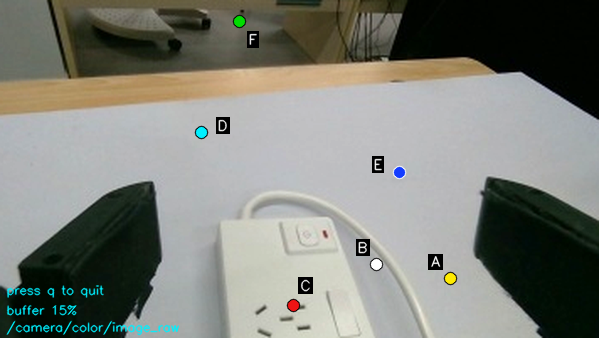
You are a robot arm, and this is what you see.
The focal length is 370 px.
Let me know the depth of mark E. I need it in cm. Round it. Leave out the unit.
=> 38
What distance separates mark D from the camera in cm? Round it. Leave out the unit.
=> 36
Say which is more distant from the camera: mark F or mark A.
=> mark F
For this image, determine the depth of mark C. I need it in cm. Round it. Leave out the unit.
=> 22
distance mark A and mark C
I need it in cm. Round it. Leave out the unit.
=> 14
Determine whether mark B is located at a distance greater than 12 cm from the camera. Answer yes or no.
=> Yes
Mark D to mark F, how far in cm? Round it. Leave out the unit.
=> 206
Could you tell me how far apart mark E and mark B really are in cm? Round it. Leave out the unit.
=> 13
